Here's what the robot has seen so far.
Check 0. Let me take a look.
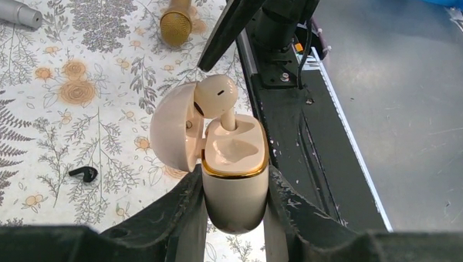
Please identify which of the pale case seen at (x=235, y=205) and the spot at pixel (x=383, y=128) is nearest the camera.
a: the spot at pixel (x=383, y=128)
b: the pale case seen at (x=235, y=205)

b

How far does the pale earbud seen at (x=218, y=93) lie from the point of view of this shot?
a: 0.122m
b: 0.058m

a

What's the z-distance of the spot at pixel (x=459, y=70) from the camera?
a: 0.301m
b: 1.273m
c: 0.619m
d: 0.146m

c

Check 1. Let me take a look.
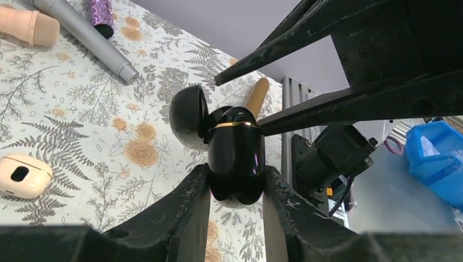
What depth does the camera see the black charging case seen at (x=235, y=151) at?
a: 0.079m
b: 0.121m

b

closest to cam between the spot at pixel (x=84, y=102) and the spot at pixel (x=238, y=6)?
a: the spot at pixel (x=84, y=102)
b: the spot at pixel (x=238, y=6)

a

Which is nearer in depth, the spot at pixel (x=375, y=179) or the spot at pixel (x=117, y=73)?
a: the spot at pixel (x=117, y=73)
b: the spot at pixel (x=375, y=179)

a

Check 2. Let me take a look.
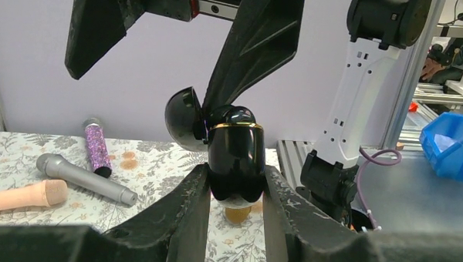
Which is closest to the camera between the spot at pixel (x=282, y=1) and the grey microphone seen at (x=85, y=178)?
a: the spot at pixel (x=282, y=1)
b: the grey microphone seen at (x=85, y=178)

a

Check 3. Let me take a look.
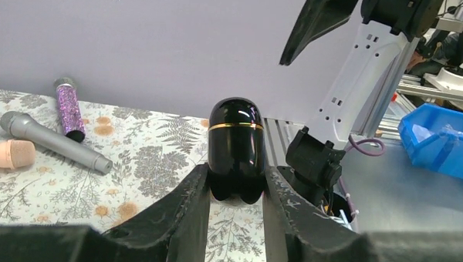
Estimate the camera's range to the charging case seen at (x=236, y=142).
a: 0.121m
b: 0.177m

a

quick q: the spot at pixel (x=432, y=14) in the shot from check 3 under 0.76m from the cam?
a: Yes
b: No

a

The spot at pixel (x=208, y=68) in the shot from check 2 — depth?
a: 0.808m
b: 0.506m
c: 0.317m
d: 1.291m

a

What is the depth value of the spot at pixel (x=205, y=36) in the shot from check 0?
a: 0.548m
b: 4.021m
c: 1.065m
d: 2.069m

a

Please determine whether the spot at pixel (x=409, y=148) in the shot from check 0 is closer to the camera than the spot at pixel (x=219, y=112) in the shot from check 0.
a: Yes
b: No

b

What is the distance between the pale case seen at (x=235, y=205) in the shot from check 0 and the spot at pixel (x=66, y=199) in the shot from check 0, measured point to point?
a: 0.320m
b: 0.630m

a

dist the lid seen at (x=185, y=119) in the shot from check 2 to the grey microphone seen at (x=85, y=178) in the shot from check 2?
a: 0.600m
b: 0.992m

a

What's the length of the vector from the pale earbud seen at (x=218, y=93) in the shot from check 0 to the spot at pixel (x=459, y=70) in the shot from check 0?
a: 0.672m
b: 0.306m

a

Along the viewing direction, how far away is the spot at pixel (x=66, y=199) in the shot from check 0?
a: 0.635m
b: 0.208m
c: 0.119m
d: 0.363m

d

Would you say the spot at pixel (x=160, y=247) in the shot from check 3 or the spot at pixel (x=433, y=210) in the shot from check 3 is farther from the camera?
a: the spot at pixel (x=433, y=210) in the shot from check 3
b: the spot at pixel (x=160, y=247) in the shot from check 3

a

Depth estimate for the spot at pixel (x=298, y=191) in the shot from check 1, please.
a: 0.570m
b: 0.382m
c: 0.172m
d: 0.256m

a

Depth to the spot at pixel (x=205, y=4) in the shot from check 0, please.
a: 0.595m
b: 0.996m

a

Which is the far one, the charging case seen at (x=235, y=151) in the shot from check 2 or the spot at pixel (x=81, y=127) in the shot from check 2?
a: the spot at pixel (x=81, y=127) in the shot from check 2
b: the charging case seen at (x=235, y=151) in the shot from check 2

a

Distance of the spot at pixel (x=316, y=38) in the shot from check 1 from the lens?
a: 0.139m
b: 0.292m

a

